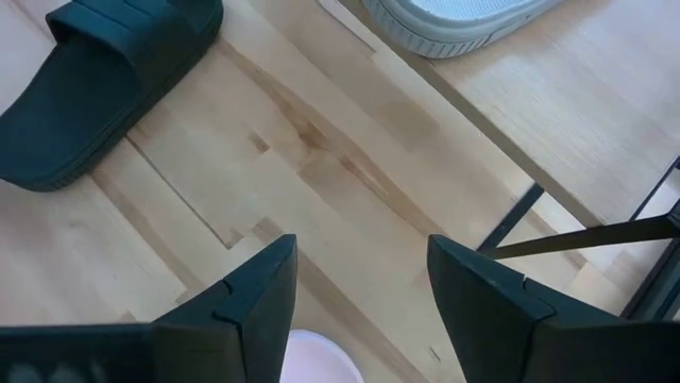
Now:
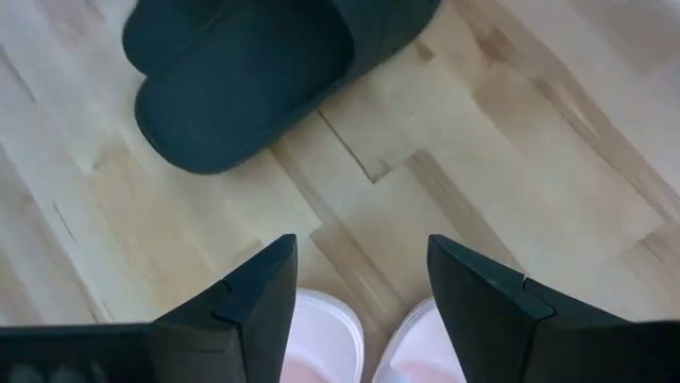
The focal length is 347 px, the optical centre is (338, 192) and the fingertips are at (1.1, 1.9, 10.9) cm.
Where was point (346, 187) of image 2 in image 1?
[205, 253]
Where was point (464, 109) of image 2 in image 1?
[294, 184]
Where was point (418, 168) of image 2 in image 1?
[263, 233]
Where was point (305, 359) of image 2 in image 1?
out of view
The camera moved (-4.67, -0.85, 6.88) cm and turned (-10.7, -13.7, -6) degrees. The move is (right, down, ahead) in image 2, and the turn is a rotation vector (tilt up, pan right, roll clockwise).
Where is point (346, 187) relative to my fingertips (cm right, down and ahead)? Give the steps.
Same point in image 1: (205, 253)
Lens distortion: small
With the camera's turn undone = (205, 253) rotated by (10.7, 13.7, 6) degrees = (293, 177)
Shift in x = 293 - 346 = -53 px
Pixels from centre = 293 - 338 = -45 px
Depth = (focal length · move right - pixels from centre · move ahead) / shift = (347 · (-4.67) - (-45) · 6.88) / (-53) = (-1620.49 - (-309.6)) / (-53) = -1310.89 / (-53) = 24.7 cm
Right of the camera = (x - centre x) · depth / focal length = (346 - 338) · 24.7 / 347 = 0.6 cm
Down from the camera = (y - centre y) · depth / focal length = (187 - 192) · 24.7 / 347 = -0.4 cm
From the fingertips = (right, down, depth) - fingertips = (0.6, -0.4, 24.7) - (1.1, 1.9, 10.9) = (-0.5, -2.3, 13.8) cm
Would the fingertips close on that exact spot? no
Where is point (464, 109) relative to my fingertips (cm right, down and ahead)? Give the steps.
Same point in image 1: (294, 184)
Lens distortion: small
With the camera's turn undone = (294, 184) rotated by (10.7, 13.7, 6) degrees = (382, 118)
Shift in x = 382 - 464 = -82 px
Pixels from centre = 382 - 338 = 44 px
Depth = (focal length · move right - pixels from centre · move ahead) / shift = (347 · (-4.67) - 44 · 6.88) / (-82) = (-1620.49 - 302.72) / (-82) = -1923.21 / (-82) = 23.5 cm
Right of the camera = (x - centre x) · depth / focal length = (464 - 338) · 23.5 / 347 = 8.5 cm
Down from the camera = (y - centre y) · depth / focal length = (109 - 192) · 23.5 / 347 = -5.6 cm
From the fingertips = (right, down, depth) - fingertips = (8.5, -5.6, 23.5) - (1.1, 1.9, 10.9) = (7.4, -7.5, 12.6) cm
Would the fingertips close on that exact spot? no
